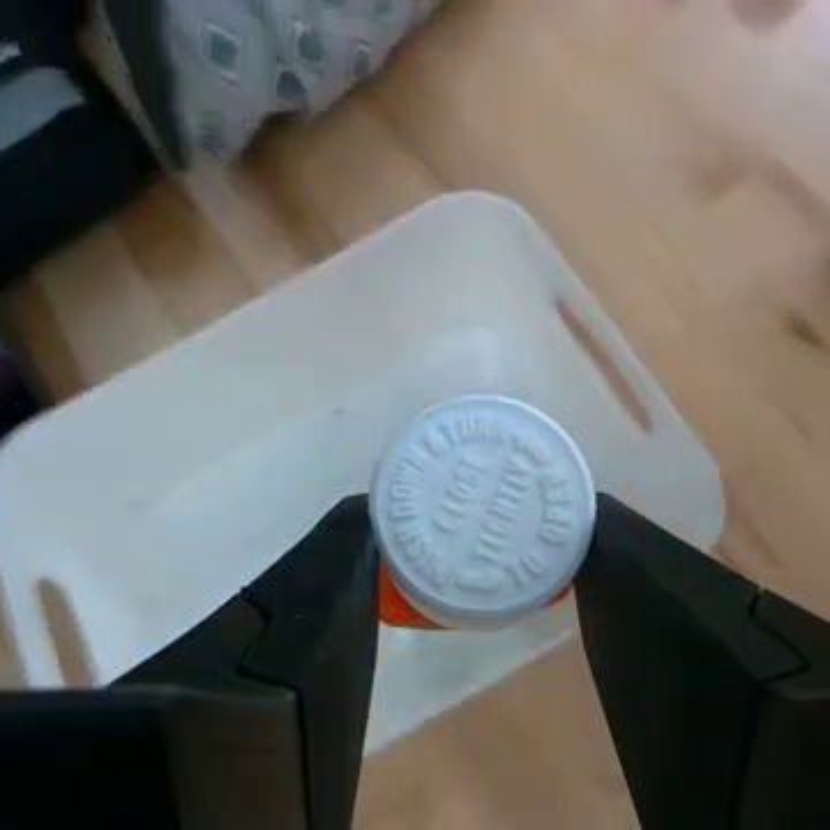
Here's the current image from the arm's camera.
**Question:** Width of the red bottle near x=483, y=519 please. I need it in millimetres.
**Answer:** 29

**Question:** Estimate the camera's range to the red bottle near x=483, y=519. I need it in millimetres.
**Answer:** 95

